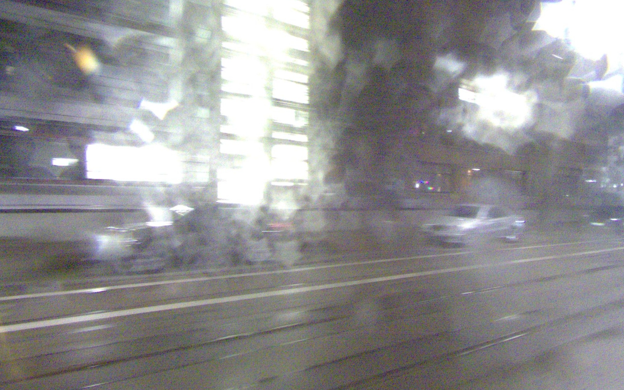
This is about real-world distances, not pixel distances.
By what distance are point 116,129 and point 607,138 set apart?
101 ft

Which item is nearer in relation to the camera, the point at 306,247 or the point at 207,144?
the point at 306,247

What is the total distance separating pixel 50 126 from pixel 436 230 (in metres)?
18.4

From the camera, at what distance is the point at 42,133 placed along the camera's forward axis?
16.4 m

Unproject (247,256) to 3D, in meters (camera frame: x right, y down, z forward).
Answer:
(-1.66, 1.54, 9.20)

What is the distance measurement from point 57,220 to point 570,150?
172 feet

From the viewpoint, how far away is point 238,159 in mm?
18839

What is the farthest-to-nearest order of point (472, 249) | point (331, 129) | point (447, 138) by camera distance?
point (447, 138)
point (331, 129)
point (472, 249)

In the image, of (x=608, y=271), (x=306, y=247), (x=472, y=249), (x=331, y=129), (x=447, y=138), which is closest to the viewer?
(x=608, y=271)

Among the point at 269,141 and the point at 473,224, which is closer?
the point at 473,224

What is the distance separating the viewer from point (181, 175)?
1635 cm

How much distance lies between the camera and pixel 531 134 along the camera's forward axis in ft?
56.2

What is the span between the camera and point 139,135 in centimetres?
1811

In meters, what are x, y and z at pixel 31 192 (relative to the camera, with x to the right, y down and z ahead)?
(-13.40, -0.11, 17.05)

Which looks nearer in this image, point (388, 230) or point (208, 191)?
point (388, 230)

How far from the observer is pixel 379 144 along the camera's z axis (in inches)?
944

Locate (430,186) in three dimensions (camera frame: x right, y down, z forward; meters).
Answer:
(10.64, -0.73, 31.65)

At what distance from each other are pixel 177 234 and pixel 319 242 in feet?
14.3

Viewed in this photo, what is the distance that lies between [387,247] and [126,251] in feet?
22.9

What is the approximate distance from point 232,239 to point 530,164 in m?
41.0

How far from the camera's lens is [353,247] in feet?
33.3

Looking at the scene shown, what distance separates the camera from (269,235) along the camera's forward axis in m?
8.75

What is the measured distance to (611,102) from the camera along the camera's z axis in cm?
2228
